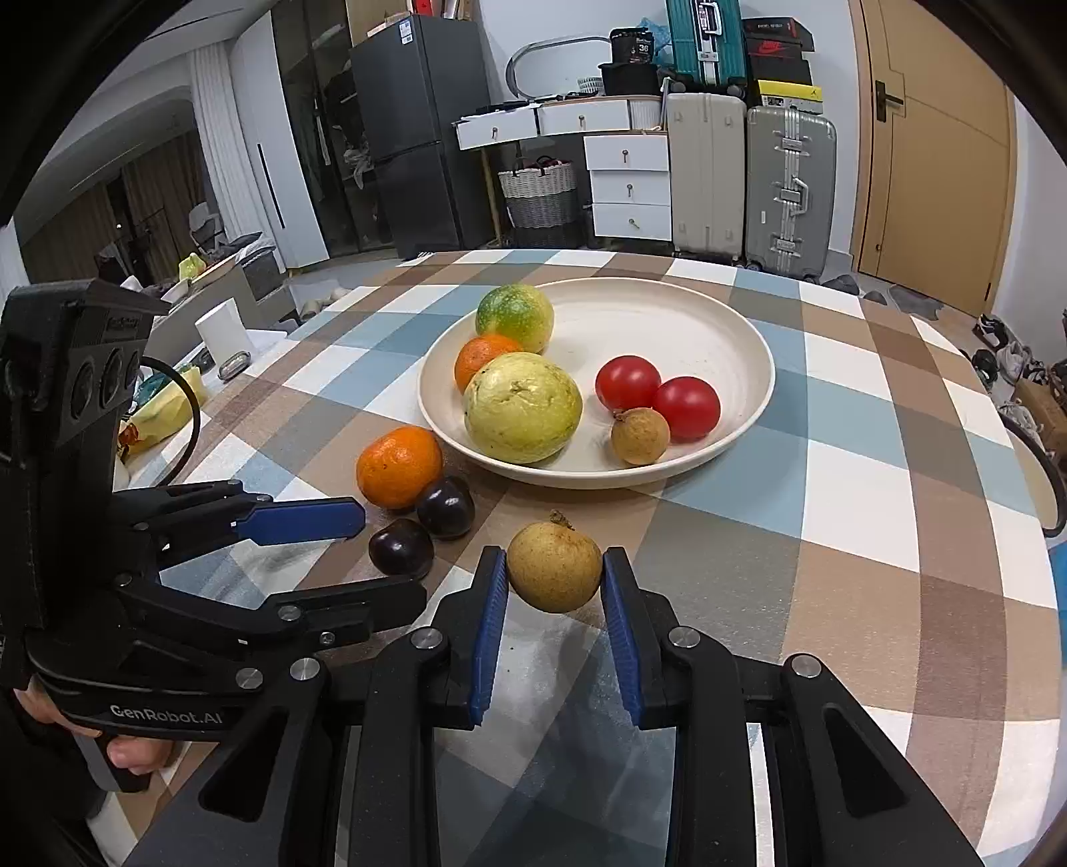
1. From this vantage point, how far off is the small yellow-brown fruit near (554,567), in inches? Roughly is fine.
4 in
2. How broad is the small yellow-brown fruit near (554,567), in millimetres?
29 mm
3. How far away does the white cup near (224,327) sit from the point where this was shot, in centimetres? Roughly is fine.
54 cm
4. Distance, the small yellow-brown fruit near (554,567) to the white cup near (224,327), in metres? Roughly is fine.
0.78 m
